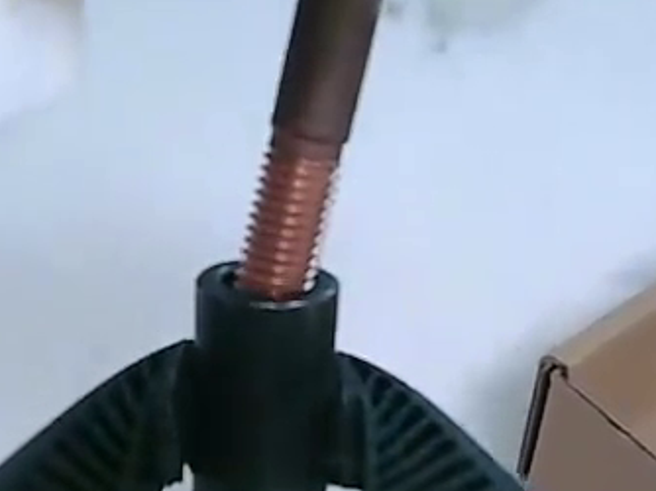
[request] How far from the camera would you say the black sleeve @ (262, 431) is? Give it in mm.
[reply] 119 mm
[request] how far is the point at (85, 332) from the black sleeve @ (262, 431) in real life
Give it in mm.
[reply] 156 mm
[request] As seen in the photo, which lies farther from the camera: the point at (105, 279) or the point at (546, 389)?
[reply] The point at (105, 279)
[request] Is the point at (218, 203) or is the point at (85, 332) the farther one from the camera?
[reply] The point at (218, 203)
[request] Order the point at (425, 193) and the point at (207, 91) by distance to the camera: which is closest?
[reply] The point at (425, 193)
[request] does the point at (456, 142) exceed 170 mm in distance from the camera
Return a boolean.
[reply] True
